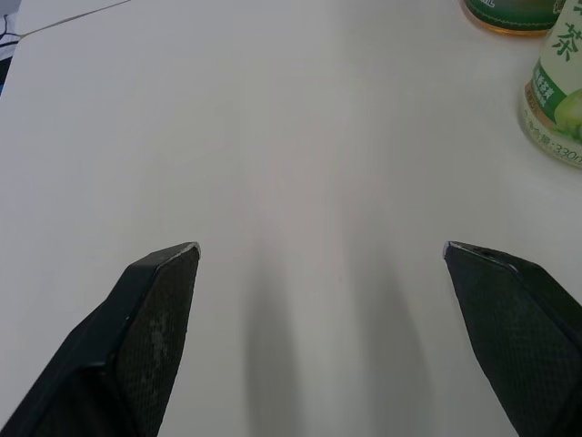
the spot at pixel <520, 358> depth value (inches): 2.7
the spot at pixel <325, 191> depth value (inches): 6.3
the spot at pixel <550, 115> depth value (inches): 5.2
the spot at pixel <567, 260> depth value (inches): 5.1
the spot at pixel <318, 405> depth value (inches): 5.0
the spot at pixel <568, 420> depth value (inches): 2.3
